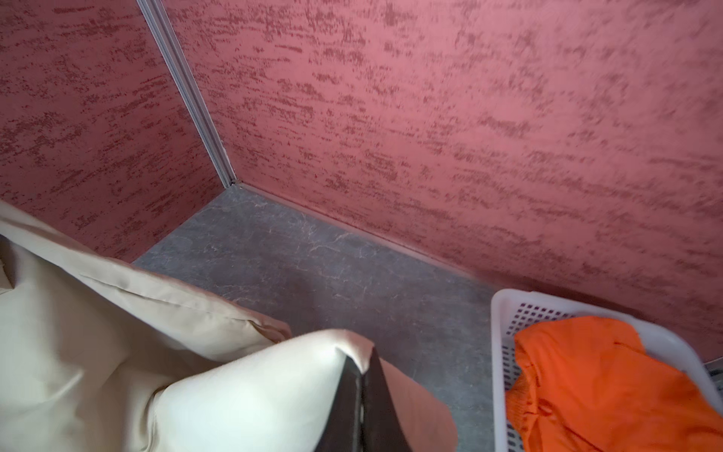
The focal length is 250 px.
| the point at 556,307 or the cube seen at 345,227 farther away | Cube not visible. |
| straight-line distance the point at 233,137 to the basket seen at 499,371 | 0.787m. |
| lens-to-point at 422,277 distance | 0.570m. |
| depth reading for the point at 172,90 | 0.646m. |
